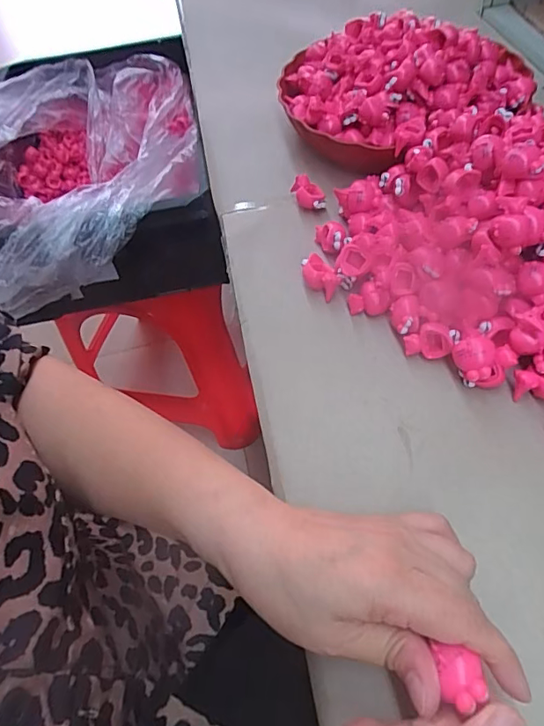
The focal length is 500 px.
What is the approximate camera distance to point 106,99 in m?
0.975

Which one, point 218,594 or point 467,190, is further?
point 218,594

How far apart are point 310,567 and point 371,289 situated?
7.98 inches

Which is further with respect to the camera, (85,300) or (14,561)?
(85,300)

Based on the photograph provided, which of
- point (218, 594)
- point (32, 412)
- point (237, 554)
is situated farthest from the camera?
point (218, 594)

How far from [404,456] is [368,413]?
0.037 metres

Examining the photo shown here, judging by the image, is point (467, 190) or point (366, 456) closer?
point (366, 456)

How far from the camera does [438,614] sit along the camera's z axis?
0.208 meters

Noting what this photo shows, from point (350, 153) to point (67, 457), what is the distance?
340 mm

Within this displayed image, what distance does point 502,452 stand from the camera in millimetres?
304

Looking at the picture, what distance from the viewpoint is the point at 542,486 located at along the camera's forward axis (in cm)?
28.9

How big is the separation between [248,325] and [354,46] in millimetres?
307

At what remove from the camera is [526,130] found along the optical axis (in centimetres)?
34.3

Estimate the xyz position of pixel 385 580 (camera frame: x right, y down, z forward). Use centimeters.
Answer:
(4.7, 9.0, 21.2)

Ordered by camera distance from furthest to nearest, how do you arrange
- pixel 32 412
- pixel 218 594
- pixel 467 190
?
pixel 218 594
pixel 467 190
pixel 32 412

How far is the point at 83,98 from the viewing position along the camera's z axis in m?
0.973

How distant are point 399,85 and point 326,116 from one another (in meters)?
0.070

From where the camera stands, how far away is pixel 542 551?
0.269 metres

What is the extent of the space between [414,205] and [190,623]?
372 millimetres

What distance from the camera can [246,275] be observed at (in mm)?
406

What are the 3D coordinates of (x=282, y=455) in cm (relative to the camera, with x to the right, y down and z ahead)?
(0.7, 5.7, 31.7)

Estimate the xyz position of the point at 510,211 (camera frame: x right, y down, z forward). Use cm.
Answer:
(15.4, -9.8, 31.0)

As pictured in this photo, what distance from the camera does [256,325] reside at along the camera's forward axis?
37.7cm
